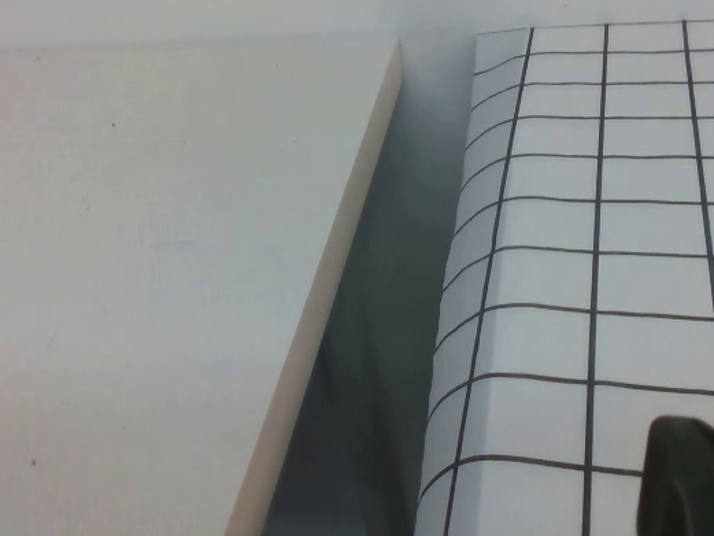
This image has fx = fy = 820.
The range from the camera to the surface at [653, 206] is 44 centimeters.
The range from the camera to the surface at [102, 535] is 33 centimeters.
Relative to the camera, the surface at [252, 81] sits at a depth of 63 centimeters.
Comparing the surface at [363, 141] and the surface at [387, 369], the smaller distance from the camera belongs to the surface at [363, 141].
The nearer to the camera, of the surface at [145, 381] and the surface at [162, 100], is the surface at [145, 381].
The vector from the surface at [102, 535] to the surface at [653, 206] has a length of 31 centimeters.
